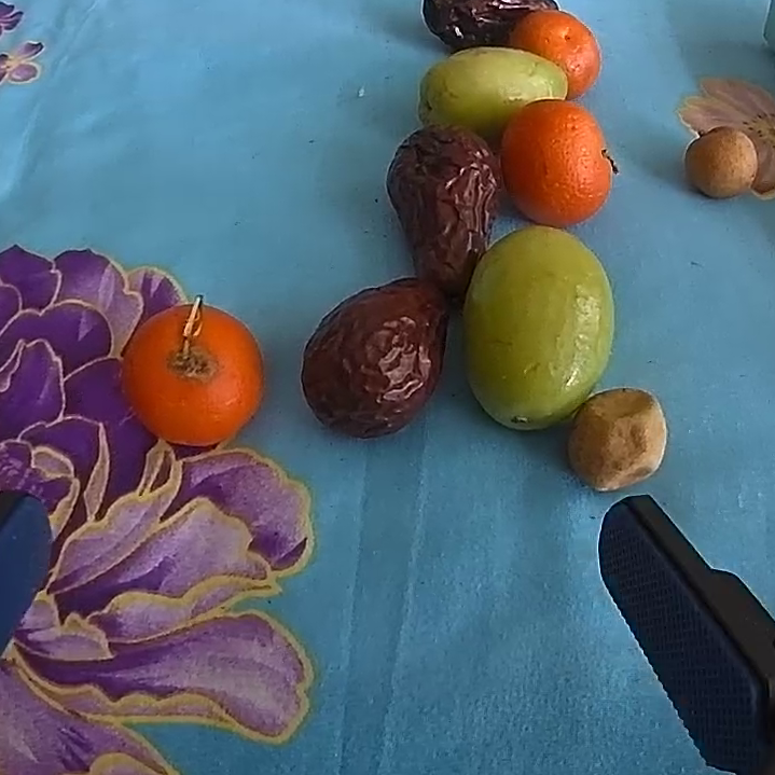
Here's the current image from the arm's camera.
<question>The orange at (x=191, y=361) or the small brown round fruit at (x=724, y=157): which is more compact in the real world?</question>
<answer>The small brown round fruit.</answer>
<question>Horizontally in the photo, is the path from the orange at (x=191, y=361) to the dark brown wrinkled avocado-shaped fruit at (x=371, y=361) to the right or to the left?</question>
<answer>Right.</answer>
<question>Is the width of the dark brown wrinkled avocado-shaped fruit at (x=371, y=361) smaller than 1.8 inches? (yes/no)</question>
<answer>Yes.</answer>
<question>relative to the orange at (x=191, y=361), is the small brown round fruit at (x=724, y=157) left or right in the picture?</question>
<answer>Right.</answer>
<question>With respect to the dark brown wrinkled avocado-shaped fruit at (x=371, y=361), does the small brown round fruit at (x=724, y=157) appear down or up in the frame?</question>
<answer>Up.</answer>
